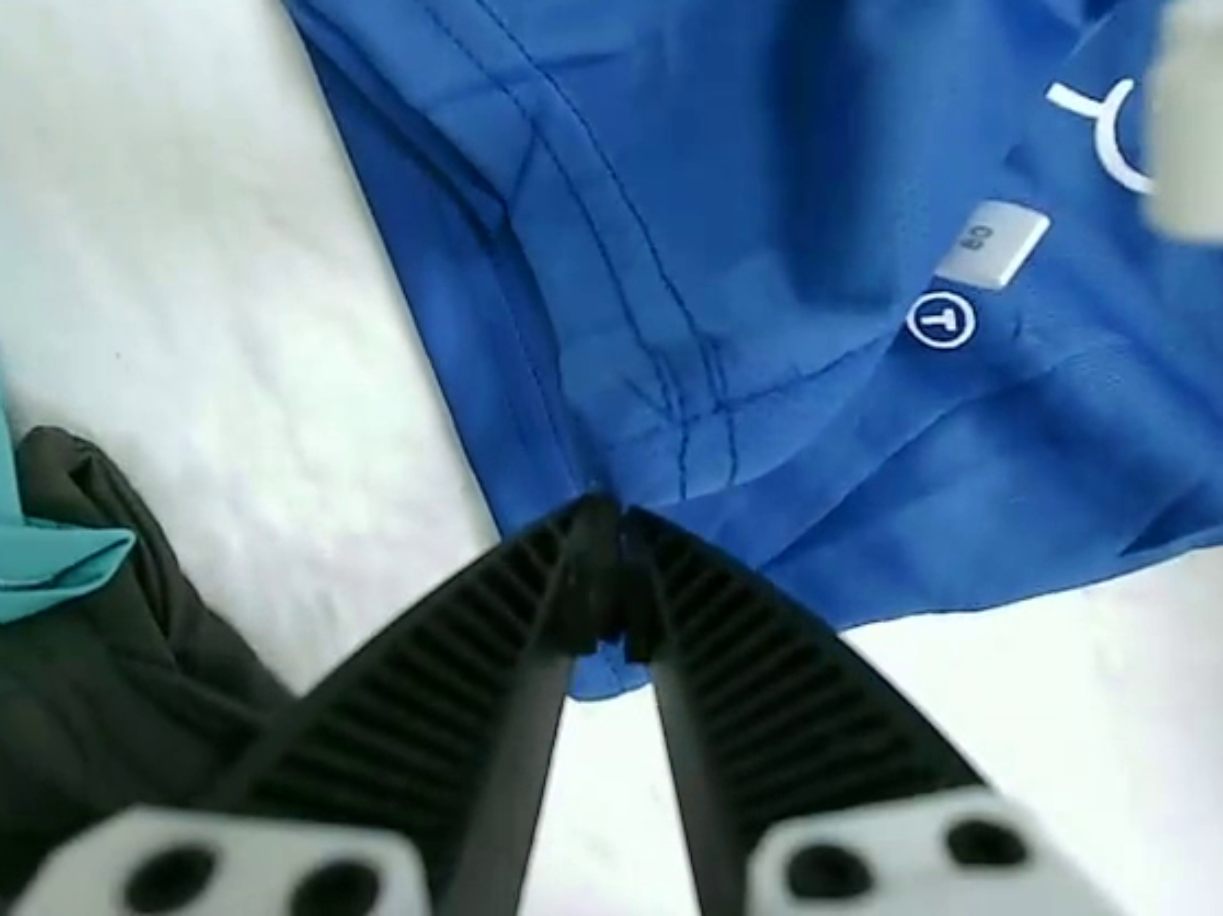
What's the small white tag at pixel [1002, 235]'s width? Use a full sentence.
The physical width of the small white tag at pixel [1002, 235] comes out to 1.3 cm.
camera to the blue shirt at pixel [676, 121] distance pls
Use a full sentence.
Along the camera's viewing axis, the blue shirt at pixel [676, 121] is 18.4 cm out.
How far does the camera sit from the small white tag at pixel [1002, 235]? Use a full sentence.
Seen from the camera, the small white tag at pixel [1002, 235] lies at a depth of 19.0 cm.
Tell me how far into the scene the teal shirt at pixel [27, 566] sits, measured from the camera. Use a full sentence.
The camera is separated from the teal shirt at pixel [27, 566] by 18.3 cm.
